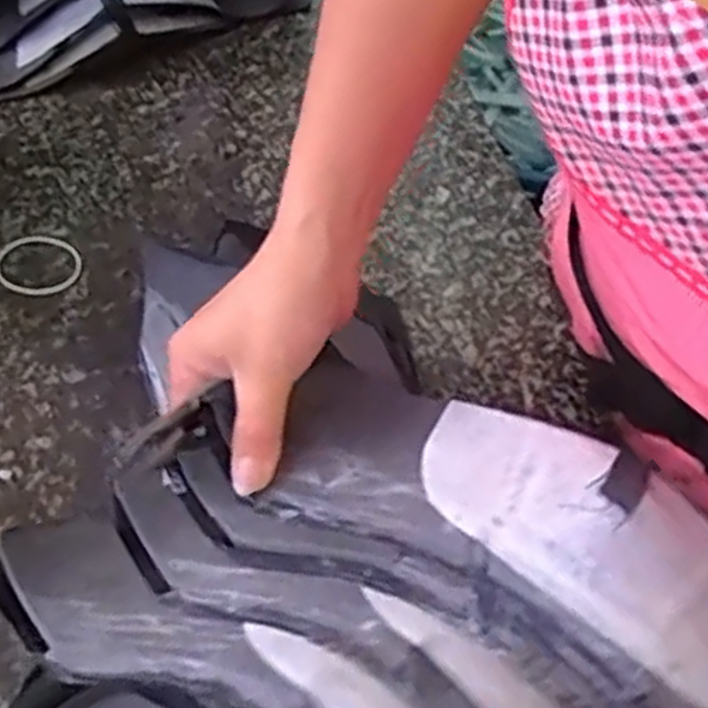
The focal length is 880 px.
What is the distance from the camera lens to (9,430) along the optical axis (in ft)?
1.512

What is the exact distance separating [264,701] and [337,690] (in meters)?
0.024

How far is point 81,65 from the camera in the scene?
1.877 feet

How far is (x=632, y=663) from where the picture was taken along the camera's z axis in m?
0.304

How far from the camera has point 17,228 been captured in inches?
20.73

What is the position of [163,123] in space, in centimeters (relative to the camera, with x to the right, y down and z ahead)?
(-12.9, -15.6, 57.5)

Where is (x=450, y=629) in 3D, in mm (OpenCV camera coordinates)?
(31, 90, 319)

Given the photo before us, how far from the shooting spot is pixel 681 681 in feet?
0.992

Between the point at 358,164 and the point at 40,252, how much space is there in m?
0.249

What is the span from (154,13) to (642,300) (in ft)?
1.361

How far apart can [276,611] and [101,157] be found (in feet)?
1.123

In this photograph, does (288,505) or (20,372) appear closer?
(288,505)

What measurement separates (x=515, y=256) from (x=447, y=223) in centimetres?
4.5

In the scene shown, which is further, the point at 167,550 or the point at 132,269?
the point at 132,269

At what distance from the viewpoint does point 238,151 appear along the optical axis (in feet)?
1.859

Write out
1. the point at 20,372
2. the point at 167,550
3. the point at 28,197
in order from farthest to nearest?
the point at 28,197 → the point at 20,372 → the point at 167,550

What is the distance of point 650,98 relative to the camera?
22.1 centimetres

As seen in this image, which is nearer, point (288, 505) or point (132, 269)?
point (288, 505)

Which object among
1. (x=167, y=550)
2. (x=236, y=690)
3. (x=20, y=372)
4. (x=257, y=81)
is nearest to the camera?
(x=236, y=690)

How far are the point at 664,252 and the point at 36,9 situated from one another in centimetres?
46.9

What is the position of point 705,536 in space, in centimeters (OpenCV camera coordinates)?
(12.0, 6.0, 32.6)

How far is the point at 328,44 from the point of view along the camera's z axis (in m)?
0.360

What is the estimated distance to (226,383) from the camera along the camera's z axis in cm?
37.0
